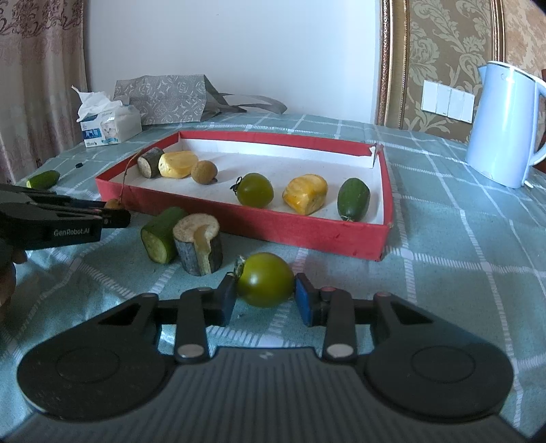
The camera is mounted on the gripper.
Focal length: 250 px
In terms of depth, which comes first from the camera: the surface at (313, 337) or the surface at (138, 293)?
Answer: Of the surface at (313, 337) and the surface at (138, 293), the shallower in depth is the surface at (313, 337).
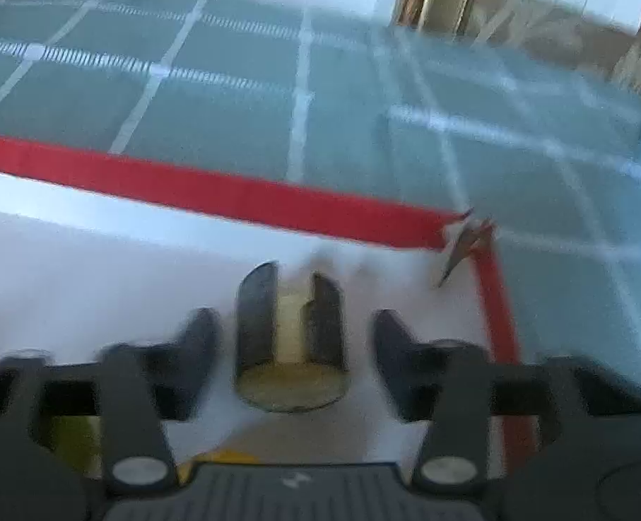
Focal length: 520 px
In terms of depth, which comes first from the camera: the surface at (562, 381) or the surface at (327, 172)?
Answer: Of the surface at (562, 381) and the surface at (327, 172), the shallower in depth is the surface at (562, 381).
